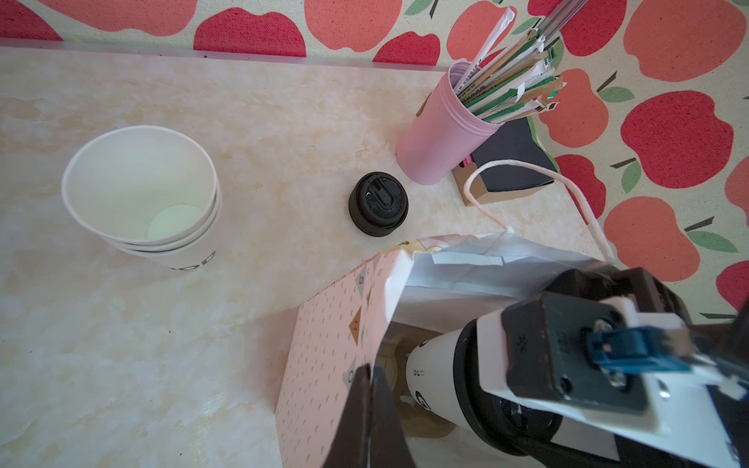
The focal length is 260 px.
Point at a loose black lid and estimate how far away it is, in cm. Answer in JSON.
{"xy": [378, 205], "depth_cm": 38.3}
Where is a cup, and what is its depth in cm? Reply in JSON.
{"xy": [433, 373], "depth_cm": 23.1}
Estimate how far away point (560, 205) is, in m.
0.630
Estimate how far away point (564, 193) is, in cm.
65.3
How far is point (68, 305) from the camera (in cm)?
25.7
